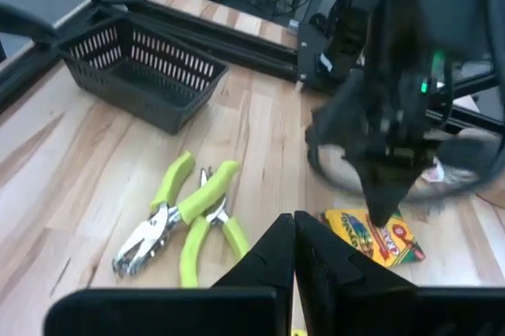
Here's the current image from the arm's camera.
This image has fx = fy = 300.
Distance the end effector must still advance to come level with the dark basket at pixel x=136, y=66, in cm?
Estimated 32.8 centimetres.
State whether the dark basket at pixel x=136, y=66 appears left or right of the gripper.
Hmm, left.
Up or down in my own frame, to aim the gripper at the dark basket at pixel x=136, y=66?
It's up.
